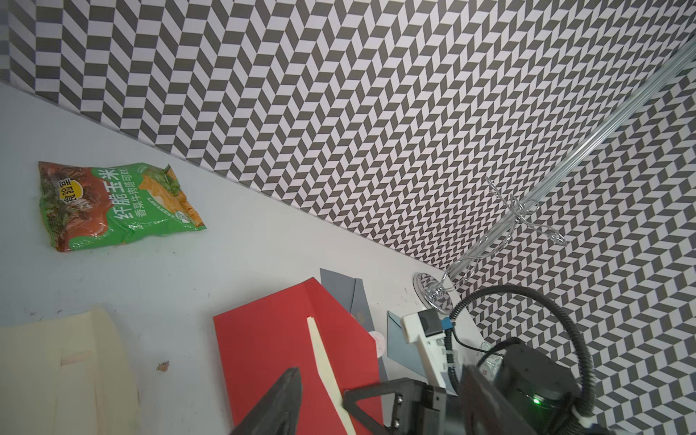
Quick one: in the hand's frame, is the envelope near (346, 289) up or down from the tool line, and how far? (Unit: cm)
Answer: down: 25.5 cm
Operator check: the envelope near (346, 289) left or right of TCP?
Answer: left
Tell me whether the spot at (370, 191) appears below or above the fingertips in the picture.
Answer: above
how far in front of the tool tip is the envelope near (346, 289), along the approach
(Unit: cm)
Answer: 36.2 cm
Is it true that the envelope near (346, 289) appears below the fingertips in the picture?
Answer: no
